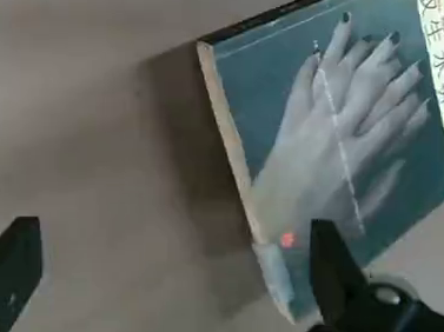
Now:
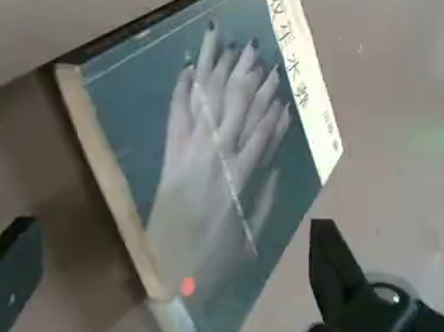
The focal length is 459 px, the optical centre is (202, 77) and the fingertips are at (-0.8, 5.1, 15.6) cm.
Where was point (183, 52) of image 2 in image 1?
[311, 40]
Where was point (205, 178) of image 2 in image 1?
[318, 153]
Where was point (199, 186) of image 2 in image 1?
[310, 159]
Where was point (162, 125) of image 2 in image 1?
[282, 101]
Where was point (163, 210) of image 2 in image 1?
[271, 171]
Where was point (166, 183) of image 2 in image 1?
[278, 150]
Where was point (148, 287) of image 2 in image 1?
[253, 231]
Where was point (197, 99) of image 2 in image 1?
[320, 83]
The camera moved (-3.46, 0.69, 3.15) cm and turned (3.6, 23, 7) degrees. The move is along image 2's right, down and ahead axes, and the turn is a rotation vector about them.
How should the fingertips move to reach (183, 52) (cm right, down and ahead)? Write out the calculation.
In image 1: (311, 40)
Lens distortion: small
Corrected for the turn = (311, 40) rotated by (-3.6, -23, -7) degrees = (121, 68)
Disparity in x = 121 − 183 = -62 px
Pixels from centre = 121 − 202 = -81 px
Depth = (focal length × move right − pixels from centre × move ahead) / disparity = (459 × (-3.46) − (-81) × 3.15) / (-62) = (-1588.14 − (-255.15)) / (-62) = -1332.99 / (-62) = 21.5 cm
Right of the camera = (x − centre x) × depth / focal length = (183 − 202) × 21.5 / 459 = -0.9 cm
Down from the camera = (y − centre y) × depth / focal length = (52 − 77) × 21.5 / 459 = -1.2 cm
From the fingertips = (right, down, depth) − fingertips = (-0.9, -1.2, 21.5) − (-0.8, 5.1, 15.6) = (-0.1, -6.3, 5.9) cm
Would closing now pinch that exact spot? no
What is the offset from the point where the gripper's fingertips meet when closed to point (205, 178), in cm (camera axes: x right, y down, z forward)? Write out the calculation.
In image 1: (318, 153)
Lens distortion: small
Corrected for the turn = (318, 153) rotated by (-3.6, -23, -7) degrees = (142, 178)
Disparity in x = 142 − 205 = -63 px
Pixels from centre = 142 − 202 = -60 px
Depth = (focal length × move right − pixels from centre × move ahead) / disparity = (459 × (-3.46) − (-60) × 3.15) / (-63) = (-1588.14 − (-189)) / (-63) = -1399.14 / (-63) = 22.2 cm
Right of the camera = (x − centre x) × depth / focal length = (205 − 202) × 22.2 / 459 = 0.1 cm
Down from the camera = (y − centre y) × depth / focal length = (178 − 77) × 22.2 / 459 = 4.9 cm
From the fingertips = (right, down, depth) − fingertips = (0.1, 4.9, 22.2) − (-0.8, 5.1, 15.6) = (0.9, -0.2, 6.6) cm
Would closing now pinch that exact spot? no
